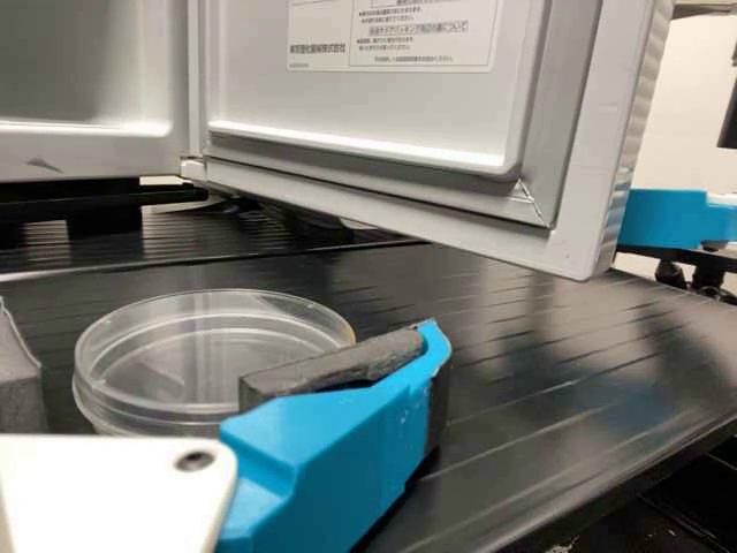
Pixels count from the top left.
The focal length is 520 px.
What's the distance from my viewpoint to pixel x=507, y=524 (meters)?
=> about 0.134 m
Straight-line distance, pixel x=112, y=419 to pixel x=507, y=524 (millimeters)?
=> about 112 mm
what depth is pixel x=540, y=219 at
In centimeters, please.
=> about 22.2 cm
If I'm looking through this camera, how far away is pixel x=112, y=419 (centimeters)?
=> about 14.9 cm
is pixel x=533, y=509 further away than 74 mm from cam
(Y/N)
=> Y
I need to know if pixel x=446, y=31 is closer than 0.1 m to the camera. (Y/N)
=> N
